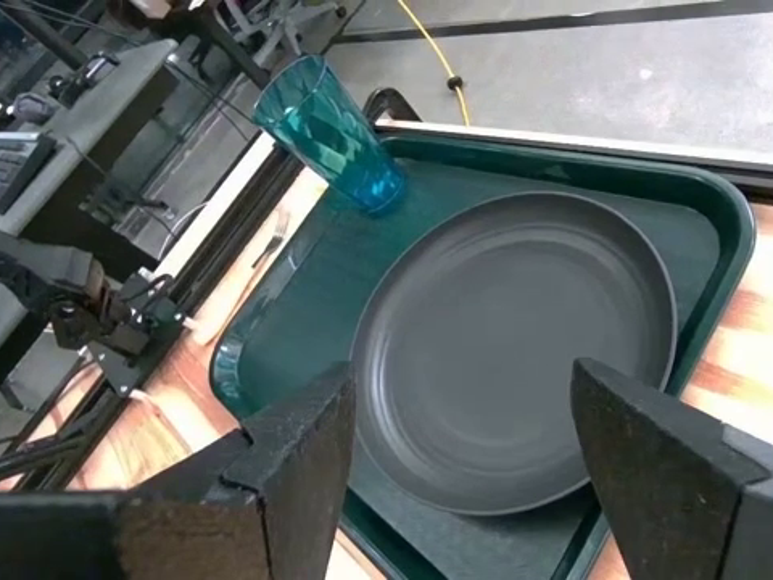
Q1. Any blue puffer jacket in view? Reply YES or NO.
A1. NO

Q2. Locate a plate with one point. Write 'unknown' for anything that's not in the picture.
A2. column 516, row 348

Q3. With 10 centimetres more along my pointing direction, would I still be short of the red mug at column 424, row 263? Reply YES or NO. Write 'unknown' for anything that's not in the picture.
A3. unknown

